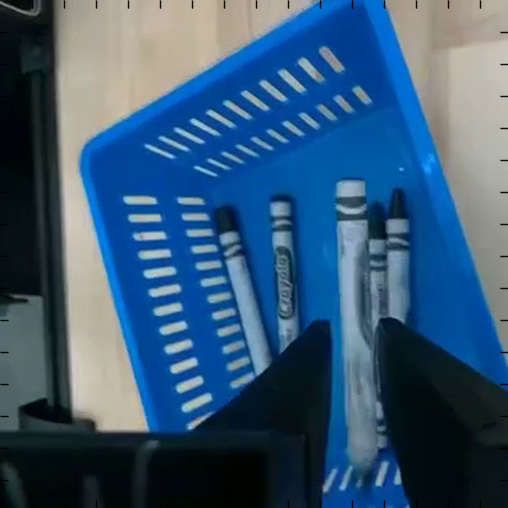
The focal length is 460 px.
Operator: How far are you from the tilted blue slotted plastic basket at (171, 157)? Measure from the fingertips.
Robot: 103 millimeters
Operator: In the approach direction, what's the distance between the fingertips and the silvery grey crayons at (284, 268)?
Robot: 71 millimeters
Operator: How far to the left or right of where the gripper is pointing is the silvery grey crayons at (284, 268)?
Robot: 24 millimeters left
